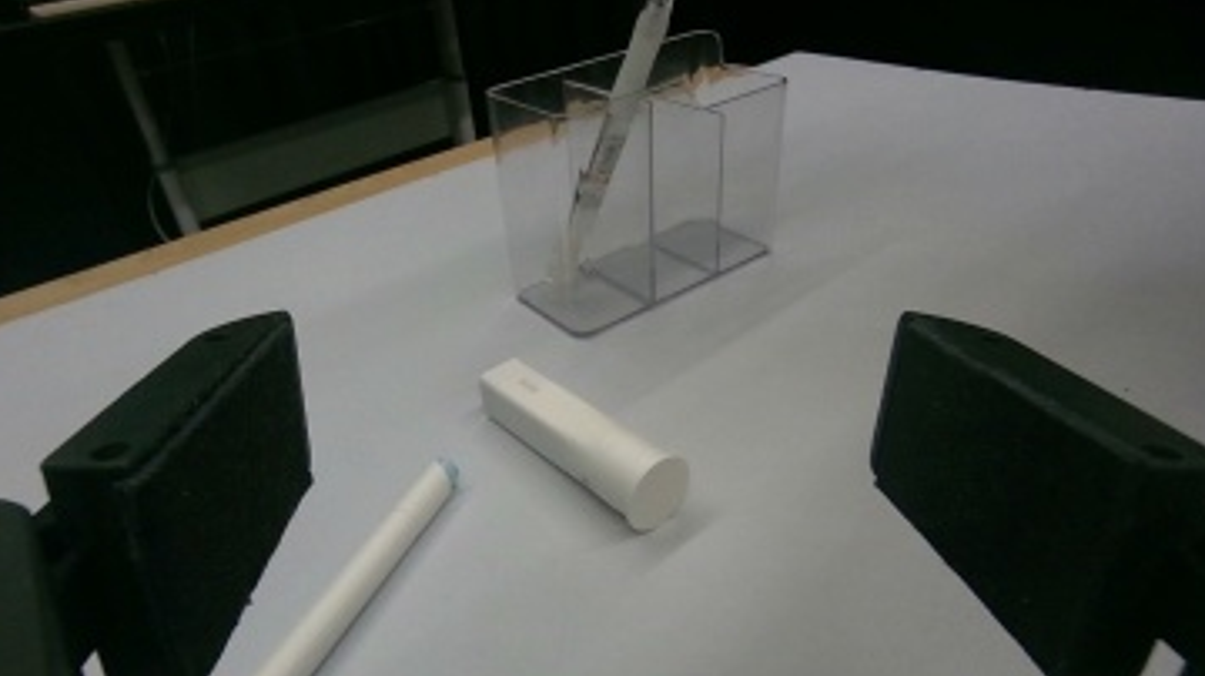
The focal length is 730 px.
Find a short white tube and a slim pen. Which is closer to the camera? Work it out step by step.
Short white tube: at (584, 443), depth ≈ 24.5 cm
Slim pen: at (604, 142), depth ≈ 28.7 cm
Comparison: 24.5 < 28.7
Closer to the camera: short white tube
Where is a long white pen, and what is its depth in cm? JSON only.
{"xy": [333, 617], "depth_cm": 21.2}
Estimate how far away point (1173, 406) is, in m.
0.256
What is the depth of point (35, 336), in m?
0.403
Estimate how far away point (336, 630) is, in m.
0.213
